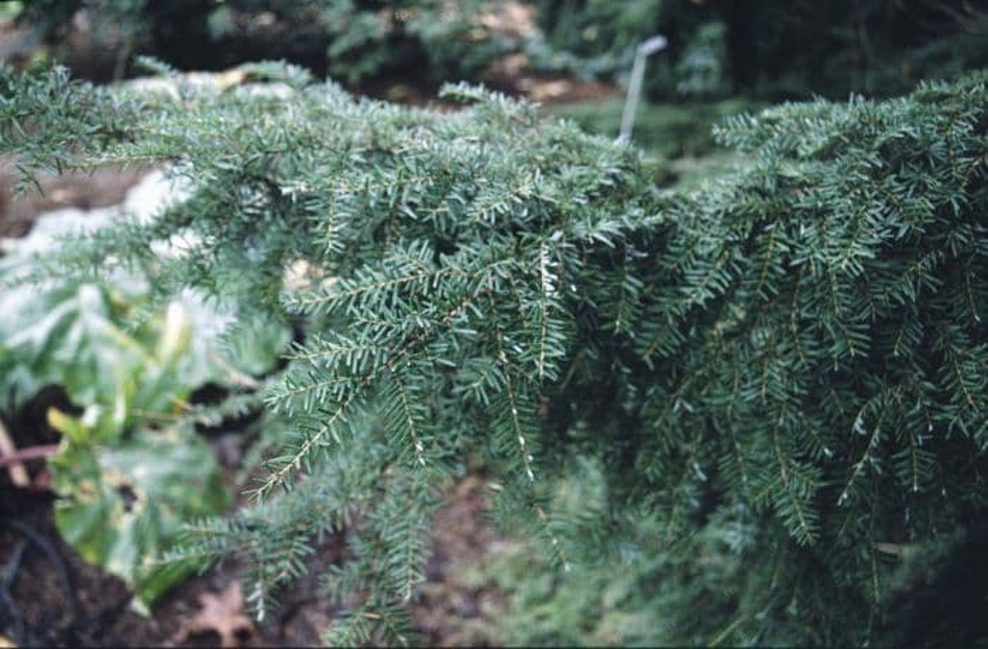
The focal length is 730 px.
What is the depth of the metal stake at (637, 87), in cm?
267.2
